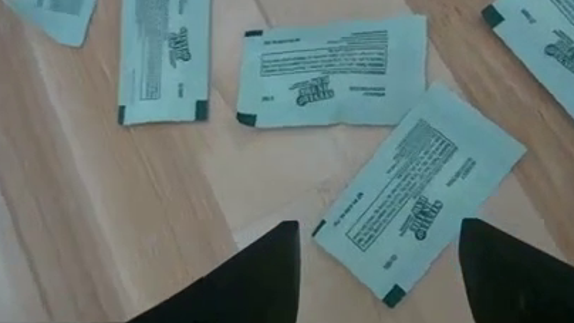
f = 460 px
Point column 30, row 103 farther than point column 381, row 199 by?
5.1cm
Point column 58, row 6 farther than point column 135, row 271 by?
2.5cm
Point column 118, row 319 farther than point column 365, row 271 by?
2.7cm
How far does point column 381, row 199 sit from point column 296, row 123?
3.7cm
